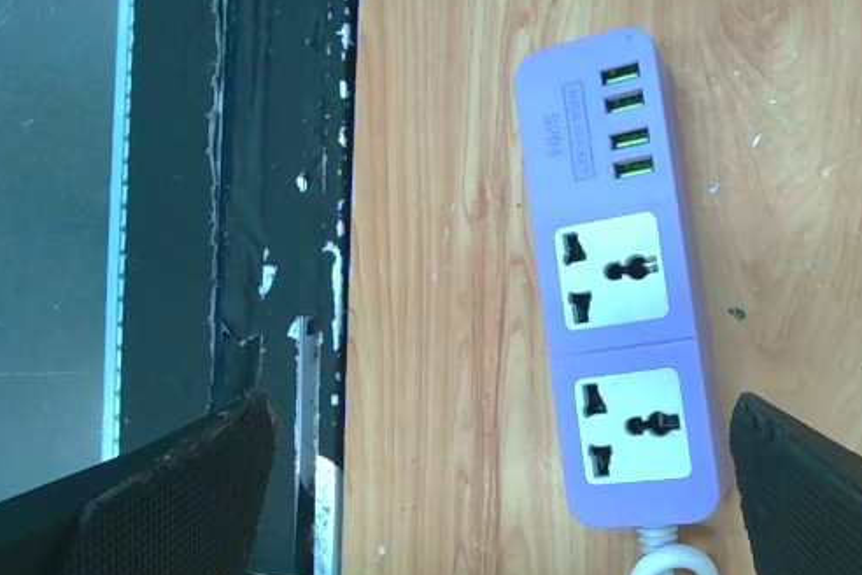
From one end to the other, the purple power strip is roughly 157 mm.
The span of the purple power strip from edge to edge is 51 mm.
